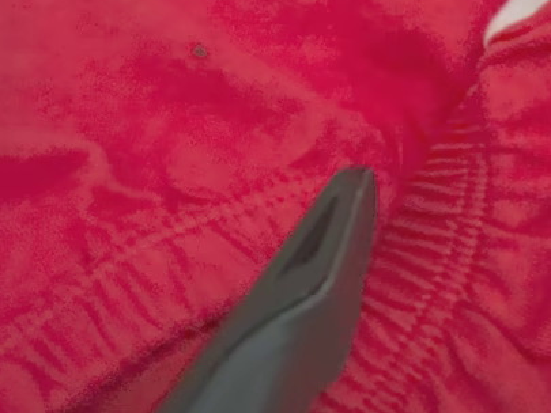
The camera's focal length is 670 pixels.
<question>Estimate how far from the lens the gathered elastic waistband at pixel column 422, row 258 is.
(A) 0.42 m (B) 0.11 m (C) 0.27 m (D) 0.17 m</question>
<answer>B</answer>
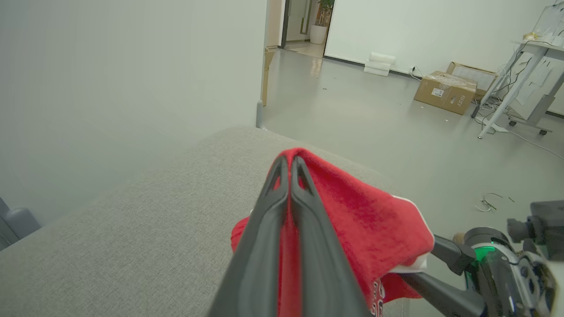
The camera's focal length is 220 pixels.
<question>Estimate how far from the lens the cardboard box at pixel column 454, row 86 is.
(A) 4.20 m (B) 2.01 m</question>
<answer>B</answer>
